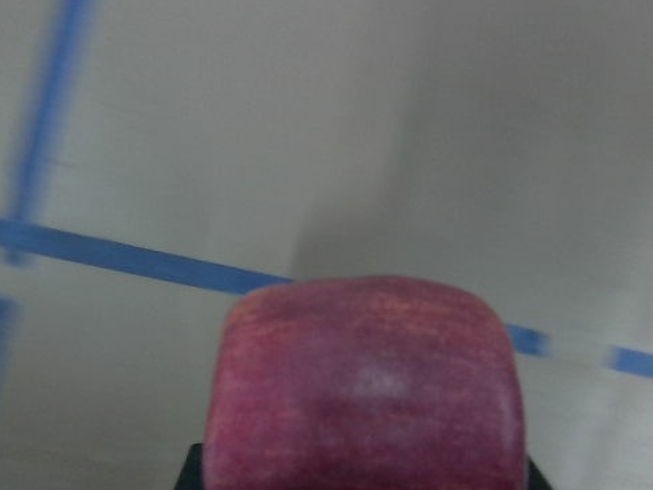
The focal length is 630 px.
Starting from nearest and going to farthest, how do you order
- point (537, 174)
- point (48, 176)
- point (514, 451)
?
point (514, 451)
point (48, 176)
point (537, 174)

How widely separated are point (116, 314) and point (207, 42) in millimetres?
101

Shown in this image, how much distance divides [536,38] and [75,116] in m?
0.169

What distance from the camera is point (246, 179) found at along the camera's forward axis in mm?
226

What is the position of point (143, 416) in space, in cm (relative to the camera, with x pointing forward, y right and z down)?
(23.0, -6.7, 6.3)

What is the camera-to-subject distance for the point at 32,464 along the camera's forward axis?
0.738ft

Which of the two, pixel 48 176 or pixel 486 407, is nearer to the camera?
pixel 486 407

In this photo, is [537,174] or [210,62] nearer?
[210,62]

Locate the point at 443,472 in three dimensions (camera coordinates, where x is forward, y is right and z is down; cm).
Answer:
(13.1, 2.4, 4.7)

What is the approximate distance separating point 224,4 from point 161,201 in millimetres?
71

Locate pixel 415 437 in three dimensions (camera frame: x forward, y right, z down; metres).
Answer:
(0.132, 0.018, 0.040)

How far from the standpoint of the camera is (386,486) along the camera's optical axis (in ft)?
0.424

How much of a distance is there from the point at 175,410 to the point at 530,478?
0.139 metres

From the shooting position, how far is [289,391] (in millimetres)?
136

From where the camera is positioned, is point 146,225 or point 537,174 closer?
point 146,225

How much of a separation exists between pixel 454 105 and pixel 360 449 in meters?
0.147

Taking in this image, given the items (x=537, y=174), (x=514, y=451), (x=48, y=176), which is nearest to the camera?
(x=514, y=451)

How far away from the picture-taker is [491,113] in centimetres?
24.0

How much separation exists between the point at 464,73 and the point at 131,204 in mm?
130

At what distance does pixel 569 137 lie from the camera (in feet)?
0.809

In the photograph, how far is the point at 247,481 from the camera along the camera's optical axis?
0.428ft

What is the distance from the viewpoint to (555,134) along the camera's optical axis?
24.6 centimetres

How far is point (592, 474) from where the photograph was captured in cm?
26.8
